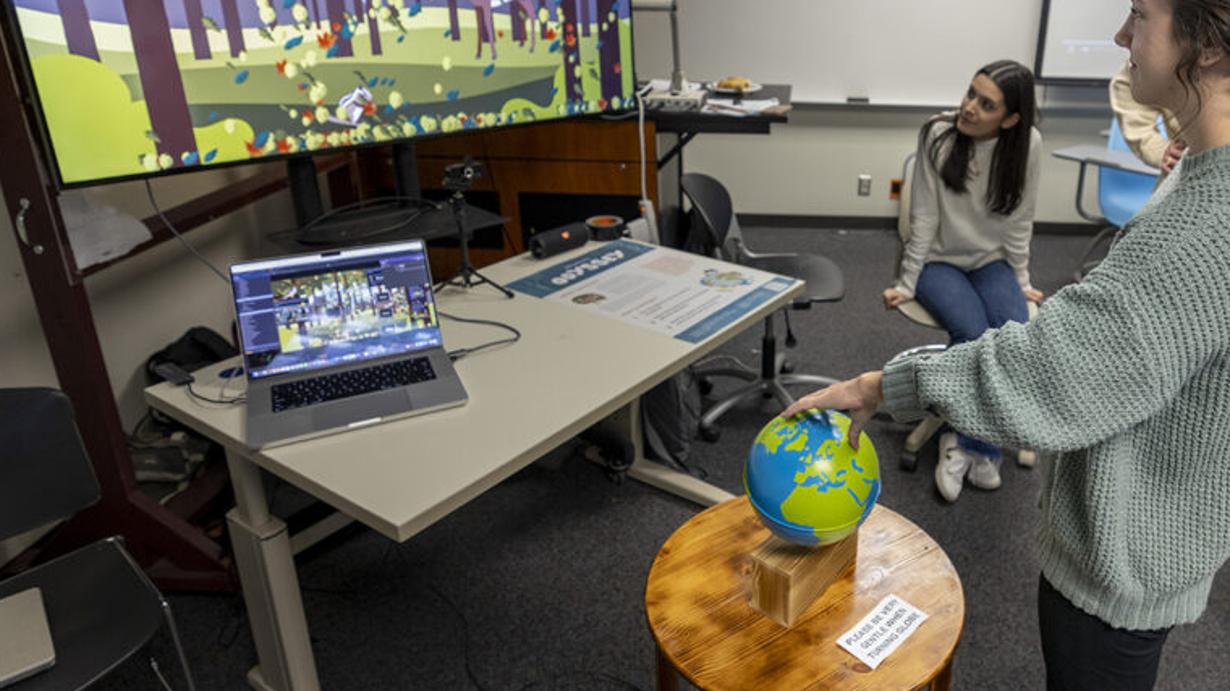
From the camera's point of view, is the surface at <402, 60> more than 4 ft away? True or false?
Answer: True
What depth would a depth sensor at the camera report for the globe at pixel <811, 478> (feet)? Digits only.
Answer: 4.2
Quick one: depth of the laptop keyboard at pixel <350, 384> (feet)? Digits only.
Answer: 5.2
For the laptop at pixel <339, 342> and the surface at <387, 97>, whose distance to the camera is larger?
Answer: surface at <387, 97>
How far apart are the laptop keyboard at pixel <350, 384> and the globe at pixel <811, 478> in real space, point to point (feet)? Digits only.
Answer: 2.6
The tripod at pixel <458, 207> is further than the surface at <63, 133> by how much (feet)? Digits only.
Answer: 1.5
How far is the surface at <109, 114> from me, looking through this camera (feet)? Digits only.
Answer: 5.1
